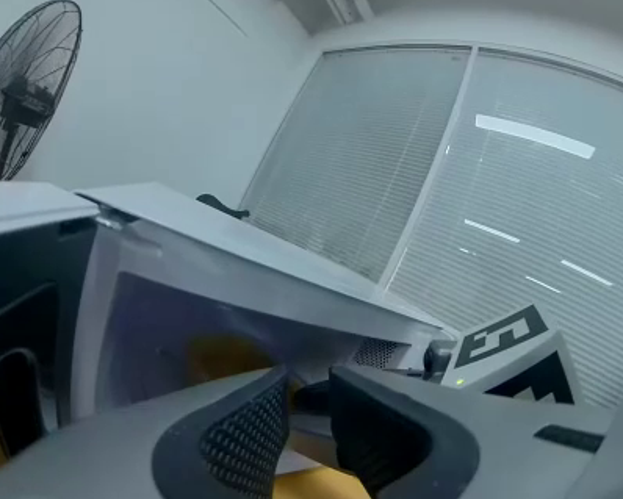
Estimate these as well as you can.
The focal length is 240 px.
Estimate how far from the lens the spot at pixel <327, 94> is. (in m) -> about 1.394 m
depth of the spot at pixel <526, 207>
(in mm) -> about 714 mm
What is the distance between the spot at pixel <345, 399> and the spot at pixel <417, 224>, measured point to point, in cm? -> about 95.7 cm
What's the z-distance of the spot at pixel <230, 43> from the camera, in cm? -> about 122.2 cm
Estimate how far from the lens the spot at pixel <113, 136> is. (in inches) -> about 39.0 in
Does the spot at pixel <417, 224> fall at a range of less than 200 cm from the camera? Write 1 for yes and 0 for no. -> 1
